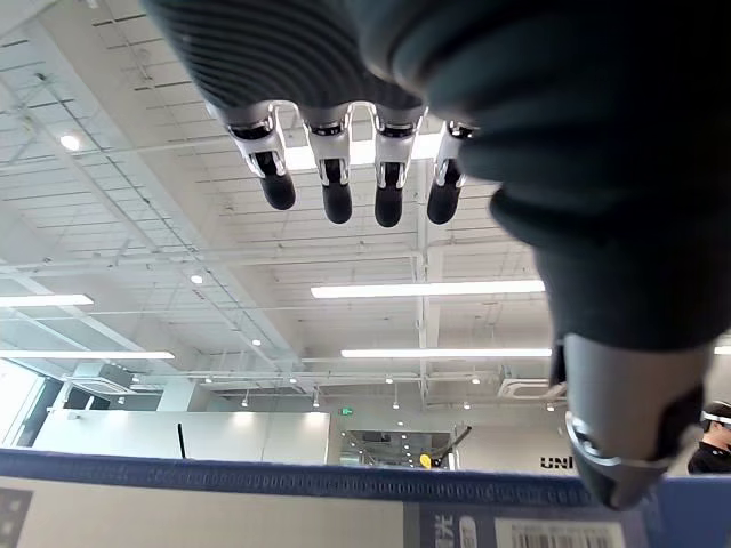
### Is it the case that the surface at [402, 105] lies farther from the camera than the surface at [571, 427]?
Yes.

### Is the camera closer to the surface at [284, 196] than to the surface at [577, 216]?
No.

### The surface at [557, 486] is how far from the camera?
Approximately 0.107 m.

### Report the depth value at the surface at [331, 473].
Approximately 0.112 m.

### Is the surface at [549, 273] more than 0.03 m from where the picture was taken?
Yes.

### Straight-line distance, the surface at [549, 273] to the surface at [571, 427]?
Approximately 0.036 m.

### Compute the norm of the vector from the surface at [402, 105] to the surface at [284, 196].
Approximately 0.098 m.

